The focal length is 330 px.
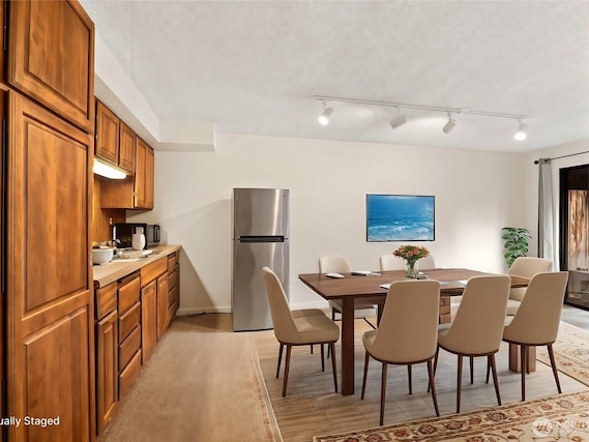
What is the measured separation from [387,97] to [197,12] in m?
1.98

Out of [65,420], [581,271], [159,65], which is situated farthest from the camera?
[581,271]

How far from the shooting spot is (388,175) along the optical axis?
204 inches

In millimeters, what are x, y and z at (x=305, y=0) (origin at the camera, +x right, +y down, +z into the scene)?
(63, -1220, 1809)

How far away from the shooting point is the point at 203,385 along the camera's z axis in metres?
2.59

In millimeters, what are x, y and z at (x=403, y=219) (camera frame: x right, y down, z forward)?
(1731, -17, 5198)

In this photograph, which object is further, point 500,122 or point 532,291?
point 500,122

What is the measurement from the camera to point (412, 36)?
2.14 metres

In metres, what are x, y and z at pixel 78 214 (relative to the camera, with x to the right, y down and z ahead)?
(-0.93, -0.03, 1.41)

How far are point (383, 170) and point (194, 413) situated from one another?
417 centimetres

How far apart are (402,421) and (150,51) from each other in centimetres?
306

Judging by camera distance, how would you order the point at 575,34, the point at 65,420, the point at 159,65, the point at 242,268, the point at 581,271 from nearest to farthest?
1. the point at 65,420
2. the point at 575,34
3. the point at 159,65
4. the point at 242,268
5. the point at 581,271

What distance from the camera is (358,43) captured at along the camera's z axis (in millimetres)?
2236

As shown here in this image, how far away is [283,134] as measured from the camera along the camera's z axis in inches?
181

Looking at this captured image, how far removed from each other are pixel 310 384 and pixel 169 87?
288cm

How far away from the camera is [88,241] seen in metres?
1.50

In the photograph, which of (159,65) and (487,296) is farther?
(159,65)

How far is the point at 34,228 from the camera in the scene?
3.67ft

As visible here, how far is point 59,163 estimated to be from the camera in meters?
1.27

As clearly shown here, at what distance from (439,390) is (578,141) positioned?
15.2 ft

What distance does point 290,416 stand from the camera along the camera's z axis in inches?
85.7

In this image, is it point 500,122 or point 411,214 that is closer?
point 500,122

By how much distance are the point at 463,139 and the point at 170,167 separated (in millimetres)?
4245
